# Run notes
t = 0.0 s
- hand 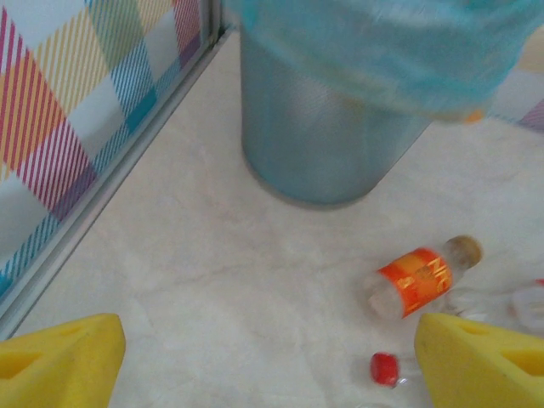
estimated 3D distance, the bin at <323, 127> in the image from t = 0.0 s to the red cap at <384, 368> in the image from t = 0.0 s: 23.8 cm
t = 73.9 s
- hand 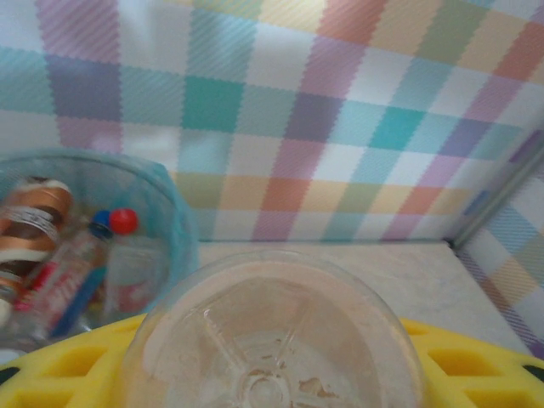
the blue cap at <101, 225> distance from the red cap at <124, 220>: 3.2 cm
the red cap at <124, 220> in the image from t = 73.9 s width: 3.2 cm
